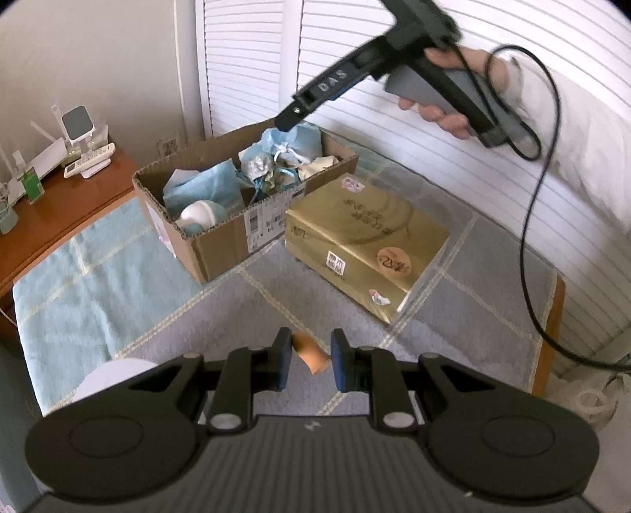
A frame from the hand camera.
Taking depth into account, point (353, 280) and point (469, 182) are 11.0in apart.
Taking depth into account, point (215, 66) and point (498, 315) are 34.9in apart.
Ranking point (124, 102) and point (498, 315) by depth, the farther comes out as point (124, 102).
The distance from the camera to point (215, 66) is 26.6in.
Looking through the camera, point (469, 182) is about 15.3in away.
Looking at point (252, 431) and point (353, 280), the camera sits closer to point (252, 431).
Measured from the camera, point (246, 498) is 1.5in away.
